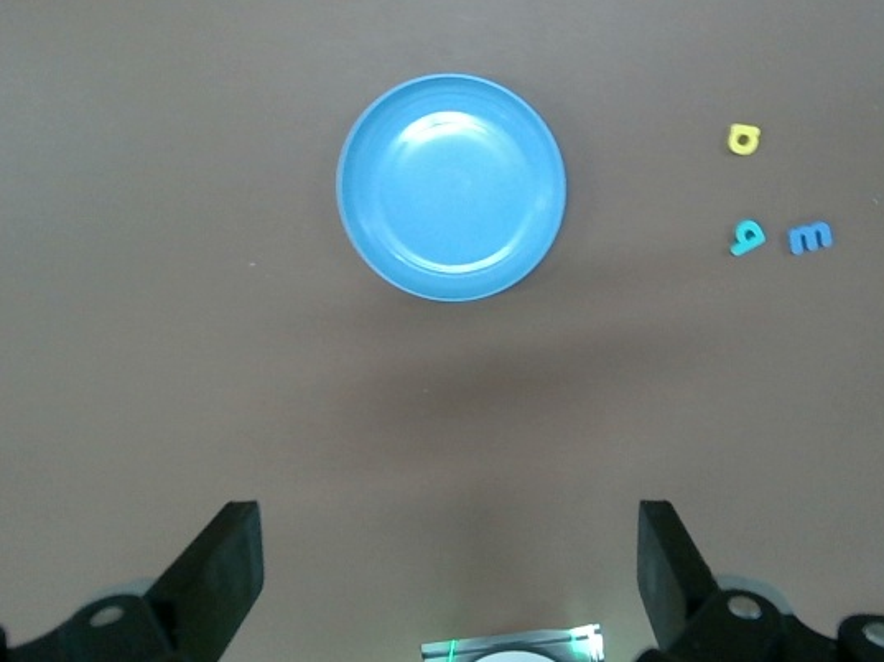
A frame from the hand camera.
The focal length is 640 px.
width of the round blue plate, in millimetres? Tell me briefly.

Something like 199 mm.

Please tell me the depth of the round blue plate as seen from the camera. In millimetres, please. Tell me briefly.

Approximately 572 mm.

